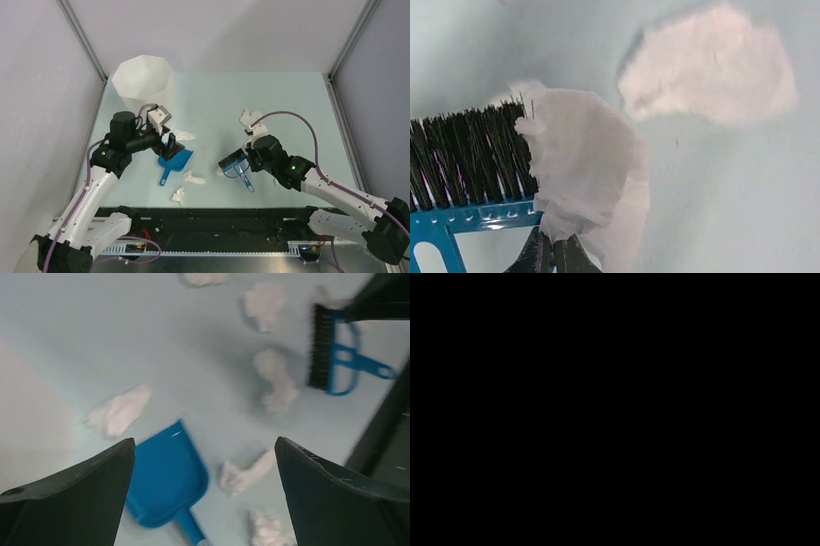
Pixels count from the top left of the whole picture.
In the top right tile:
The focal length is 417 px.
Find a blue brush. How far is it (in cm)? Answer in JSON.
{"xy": [415, 237], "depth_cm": 15.5}
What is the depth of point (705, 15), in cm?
25.1
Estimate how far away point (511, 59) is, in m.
0.264
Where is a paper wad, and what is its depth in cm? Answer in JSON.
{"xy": [585, 169], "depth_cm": 13.9}
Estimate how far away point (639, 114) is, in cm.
25.8
